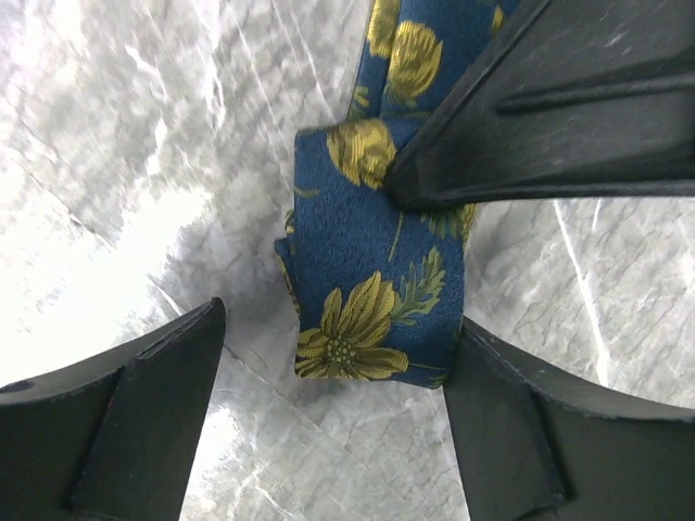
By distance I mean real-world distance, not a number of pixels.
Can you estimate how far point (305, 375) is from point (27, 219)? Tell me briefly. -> Looks like 106 millimetres.
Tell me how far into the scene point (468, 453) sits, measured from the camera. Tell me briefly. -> About 111 millimetres.
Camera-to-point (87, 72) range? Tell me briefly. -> Looks like 136 millimetres.
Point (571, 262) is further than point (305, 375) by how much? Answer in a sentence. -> Point (571, 262) is 49 millimetres farther back.
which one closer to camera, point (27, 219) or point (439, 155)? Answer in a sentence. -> Point (439, 155) is nearer.
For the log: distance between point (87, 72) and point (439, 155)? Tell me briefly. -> Around 116 millimetres, point to point.
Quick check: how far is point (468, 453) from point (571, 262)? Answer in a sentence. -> I'd say 105 millimetres.
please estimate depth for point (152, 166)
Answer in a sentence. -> Point (152, 166) sits about 144 millimetres away.
